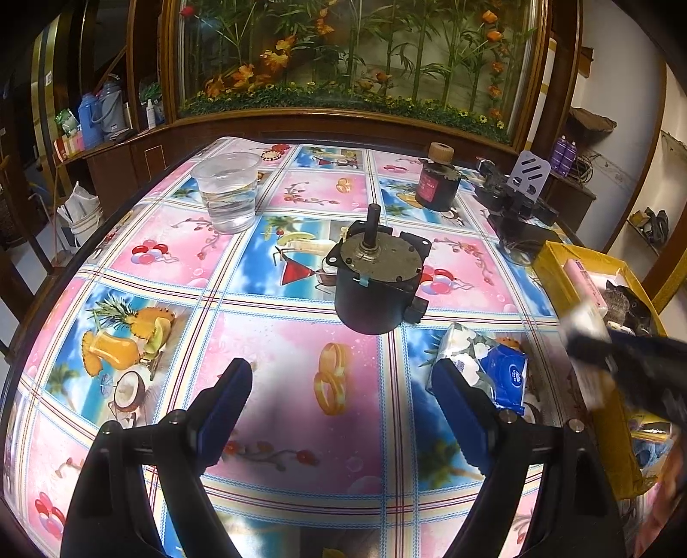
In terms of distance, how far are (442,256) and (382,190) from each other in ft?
0.515

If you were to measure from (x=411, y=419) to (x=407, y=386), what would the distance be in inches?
0.96

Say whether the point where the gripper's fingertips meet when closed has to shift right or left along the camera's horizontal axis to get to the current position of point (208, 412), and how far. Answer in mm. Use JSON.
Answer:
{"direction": "left", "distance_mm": 44}

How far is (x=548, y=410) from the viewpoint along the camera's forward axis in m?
0.154

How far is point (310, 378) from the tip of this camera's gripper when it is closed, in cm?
5.2

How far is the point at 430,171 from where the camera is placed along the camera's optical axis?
32.2cm

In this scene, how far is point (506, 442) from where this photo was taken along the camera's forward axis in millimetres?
57

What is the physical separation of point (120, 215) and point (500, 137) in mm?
1545

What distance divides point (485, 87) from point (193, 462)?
1.572m

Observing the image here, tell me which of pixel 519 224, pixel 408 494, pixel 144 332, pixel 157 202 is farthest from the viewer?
pixel 519 224

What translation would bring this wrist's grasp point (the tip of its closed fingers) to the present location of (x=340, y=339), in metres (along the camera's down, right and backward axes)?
(0.003, -0.001, -0.064)

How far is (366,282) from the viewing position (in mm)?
160

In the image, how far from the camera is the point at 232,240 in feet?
0.871

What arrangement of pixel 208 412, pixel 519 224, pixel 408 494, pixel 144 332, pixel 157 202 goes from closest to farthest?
1. pixel 208 412
2. pixel 408 494
3. pixel 144 332
4. pixel 157 202
5. pixel 519 224

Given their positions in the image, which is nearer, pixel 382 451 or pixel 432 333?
pixel 382 451

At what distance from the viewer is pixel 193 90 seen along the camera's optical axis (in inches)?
35.57

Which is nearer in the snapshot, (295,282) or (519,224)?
(295,282)

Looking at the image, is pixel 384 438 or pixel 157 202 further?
pixel 157 202

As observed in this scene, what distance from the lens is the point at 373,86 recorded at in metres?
0.958

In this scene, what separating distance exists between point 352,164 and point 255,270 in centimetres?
31.6

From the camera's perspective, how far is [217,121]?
96.9cm

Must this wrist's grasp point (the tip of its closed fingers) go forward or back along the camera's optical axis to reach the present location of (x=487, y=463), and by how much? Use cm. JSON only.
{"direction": "back", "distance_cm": 7.3}

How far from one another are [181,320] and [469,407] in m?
0.209

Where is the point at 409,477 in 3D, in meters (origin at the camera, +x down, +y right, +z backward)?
(0.115, 0.041, -0.127)

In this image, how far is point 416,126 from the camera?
101.6 cm

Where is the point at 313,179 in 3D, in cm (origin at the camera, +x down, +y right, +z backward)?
(-17.0, -4.5, -38.5)

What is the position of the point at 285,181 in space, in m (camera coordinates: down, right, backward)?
(-0.163, -0.087, -0.373)
